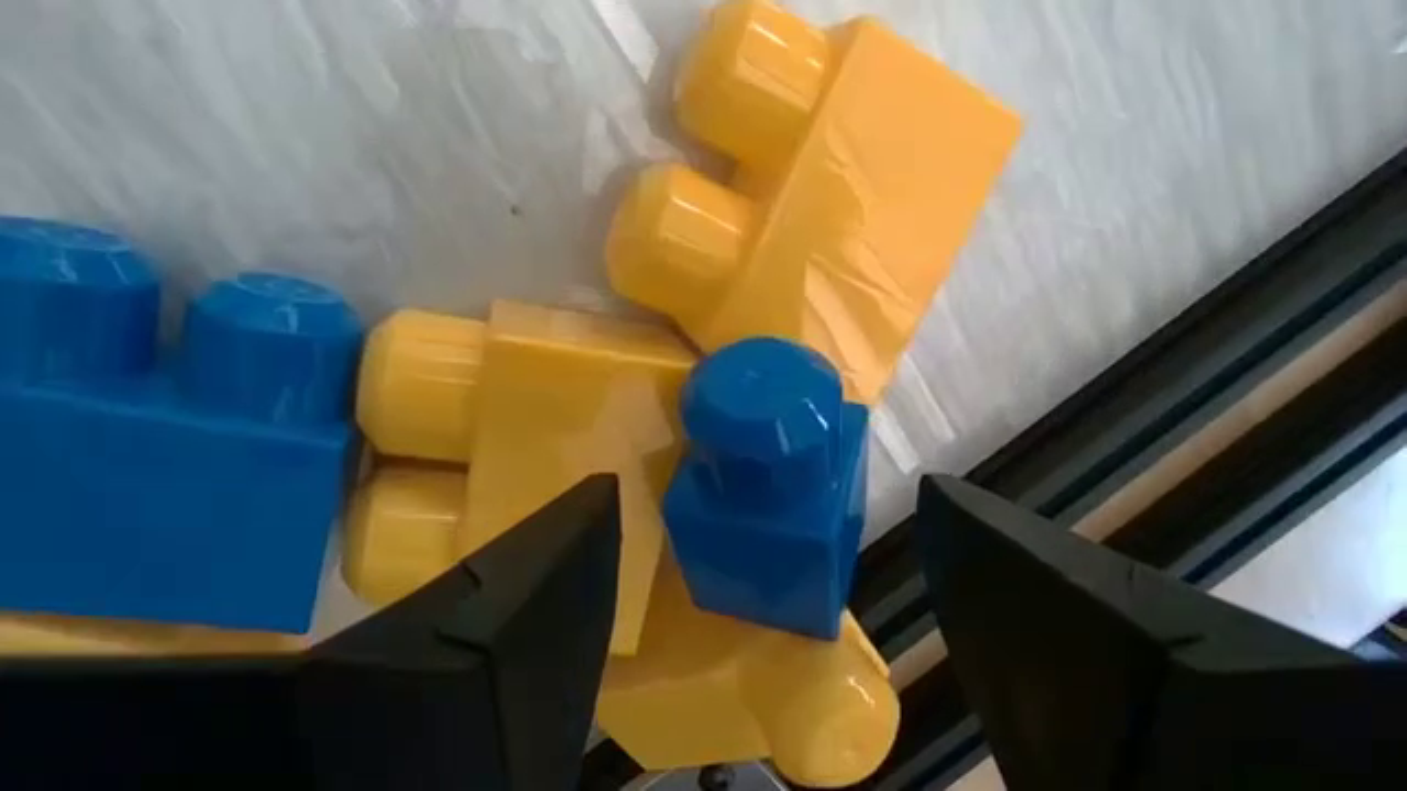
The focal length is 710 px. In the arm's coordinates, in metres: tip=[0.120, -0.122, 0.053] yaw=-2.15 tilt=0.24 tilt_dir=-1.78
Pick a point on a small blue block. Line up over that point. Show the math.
Small blue block: at (757, 484)
Where the gripper would land: (740, 473)
Offset right in the picture ≈ 0.004 m
Offset up in the picture ≈ -0.004 m
Picture right, in the arm's axes = (cos(yaw), sin(yaw)) = (cos(-2.15), sin(-2.15)) = (-0.547, -0.837)
Picture up, in the arm's axes = (-sin(yaw), cos(yaw)) = (0.837, -0.547)
Move = offset right · picture right + offset up · picture up = 0.004 · (-0.547, -0.837) + (-0.004) · (0.837, -0.547) = (-0.006, -0.001) m
New position = tip + move = (0.120, -0.122) + (-0.006, -0.001) = (0.114, -0.123) m
Length of the move = √((-0.006)² + (-0.001)²) = 0.006 m
Lined up before moving (within 0.02 m)? 0.006 < 0.02, so yes
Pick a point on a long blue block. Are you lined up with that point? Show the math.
Long blue block: at (152, 440)
Where the gripper would land: (740, 473)
Offset right in the picture ≈ -0.096 m
Offset up in the picture ≈ 0.008 m
Picture right, in the arm's axes = (cos(yaw), sin(yaw)) = (cos(-2.15), sin(-2.15)) = (-0.547, -0.837)
Picture up, in the arm's axes = (-sin(yaw), cos(yaw)) = (0.837, -0.547)
Move = offset right · picture right + offset up · picture up = -0.096 · (-0.547, -0.837) + 0.008 · (0.837, -0.547) = (0.059, 0.076) m
New position = tip + move = (0.120, -0.122) + (0.059, 0.076) = (0.179, -0.046) m
Length of the move = √(0.059² + 0.076²) = 0.096 m
Lined up (within 0.02 m)? 0.096 ≥ 0.02, so no
